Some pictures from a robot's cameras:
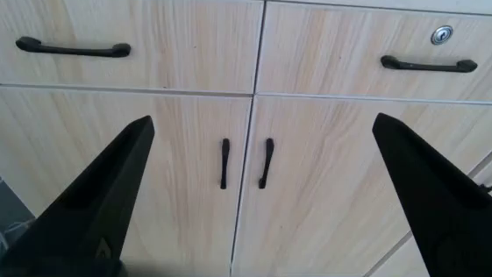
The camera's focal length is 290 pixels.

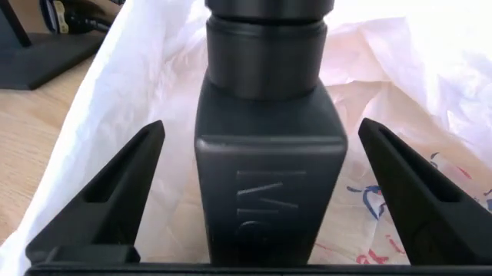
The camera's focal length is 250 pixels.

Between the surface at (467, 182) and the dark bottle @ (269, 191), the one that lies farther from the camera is the surface at (467, 182).
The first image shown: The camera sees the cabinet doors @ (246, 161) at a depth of 54.1 centimetres.
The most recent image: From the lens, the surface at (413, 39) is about 14.8 centimetres away.
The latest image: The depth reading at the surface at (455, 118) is 15.7 centimetres.
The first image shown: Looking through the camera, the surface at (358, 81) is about 42.6 centimetres away.
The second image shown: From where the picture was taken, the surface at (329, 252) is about 13.7 centimetres away.
